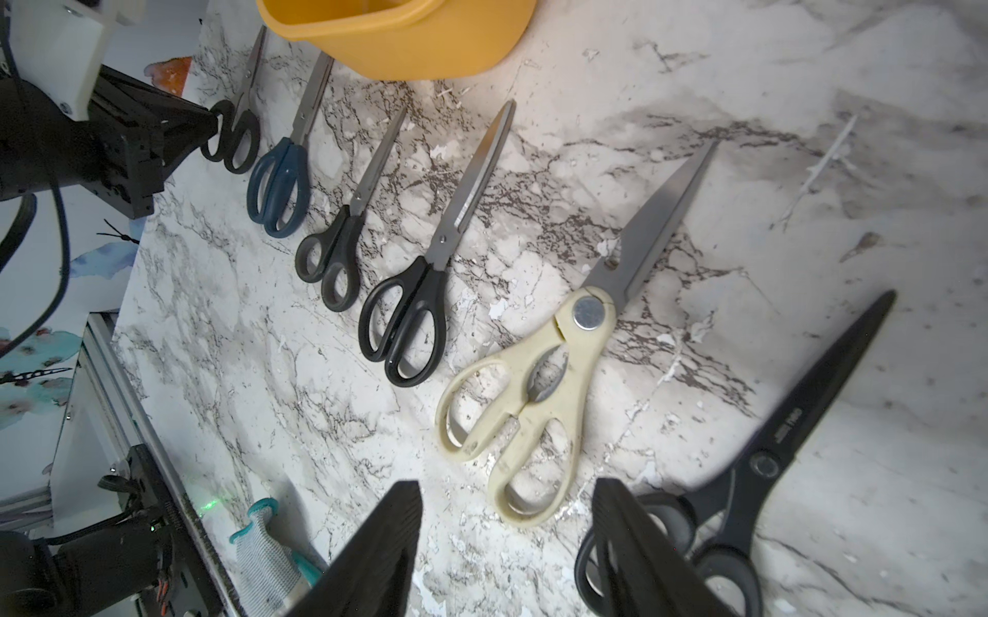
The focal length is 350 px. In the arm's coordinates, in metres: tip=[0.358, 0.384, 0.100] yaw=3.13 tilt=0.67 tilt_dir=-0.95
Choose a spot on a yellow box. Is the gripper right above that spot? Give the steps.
Yellow box: pixel (396, 39)
Where the gripper would land: (563, 431)
Offset right in the picture ≈ -0.065 m
Offset up in the picture ≈ 0.167 m
Picture right, in the arm's axes = (cos(yaw), sin(yaw)) = (cos(3.13), sin(3.13)) = (-1.000, 0.012)
Picture up, in the arm's axes = (-sin(yaw), cos(yaw)) = (-0.012, -1.000)
Move = offset right × picture right + offset up × picture up = -0.065 × (-1.000, 0.012) + 0.167 × (-0.012, -1.000) = (0.063, -0.168) m
Goal = tip + move = (0.358, 0.384) + (0.063, -0.168) = (0.421, 0.216) m
Distance to move = √(0.063² + (-0.168)²) = 0.179 m
Lined up (within 0.02 m)? 0.179 ≥ 0.02, so no
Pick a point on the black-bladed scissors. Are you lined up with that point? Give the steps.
Black-bladed scissors: pixel (234, 112)
Where the gripper would land: (563, 431)
Offset right in the picture ≈ -0.294 m
Offset up in the picture ≈ 0.221 m
Picture right, in the arm's axes = (cos(yaw), sin(yaw)) = (cos(3.13), sin(3.13)) = (-1.000, 0.012)
Picture up, in the arm's axes = (-sin(yaw), cos(yaw)) = (-0.012, -1.000)
Move = offset right × picture right + offset up × picture up = -0.294 × (-1.000, 0.012) + 0.221 × (-0.012, -1.000) = (0.291, -0.225) m
Goal = tip + move = (0.358, 0.384) + (0.291, -0.225) = (0.649, 0.159) m
Distance to move = √(0.291² + (-0.225)²) = 0.368 m
Lined up (within 0.02 m)? 0.368 ≥ 0.02, so no
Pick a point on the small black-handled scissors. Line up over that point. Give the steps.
Small black-handled scissors: pixel (334, 242)
Where the gripper would land: (563, 431)
Offset right in the picture ≈ -0.160 m
Offset up in the picture ≈ 0.099 m
Picture right, in the arm's axes = (cos(yaw), sin(yaw)) = (cos(3.13), sin(3.13)) = (-1.000, 0.012)
Picture up, in the arm's axes = (-sin(yaw), cos(yaw)) = (-0.012, -1.000)
Move = offset right × picture right + offset up × picture up = -0.160 × (-1.000, 0.012) + 0.099 × (-0.012, -1.000) = (0.159, -0.101) m
Goal = tip + move = (0.358, 0.384) + (0.159, -0.101) = (0.517, 0.283) m
Distance to move = √(0.159² + (-0.101)²) = 0.188 m
Lined up before moving (within 0.02 m)? 0.188 ≥ 0.02, so no
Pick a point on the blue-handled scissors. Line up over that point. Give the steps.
Blue-handled scissors: pixel (286, 161)
Where the gripper would land: (563, 431)
Offset right in the picture ≈ -0.210 m
Offset up in the picture ≈ 0.161 m
Picture right, in the arm's axes = (cos(yaw), sin(yaw)) = (cos(3.13), sin(3.13)) = (-1.000, 0.012)
Picture up, in the arm's axes = (-sin(yaw), cos(yaw)) = (-0.012, -1.000)
Move = offset right × picture right + offset up × picture up = -0.210 × (-1.000, 0.012) + 0.161 × (-0.012, -1.000) = (0.208, -0.164) m
Goal = tip + move = (0.358, 0.384) + (0.208, -0.164) = (0.566, 0.220) m
Distance to move = √(0.208² + (-0.164)²) = 0.265 m
Lined up before moving (within 0.02 m)? 0.265 ≥ 0.02, so no
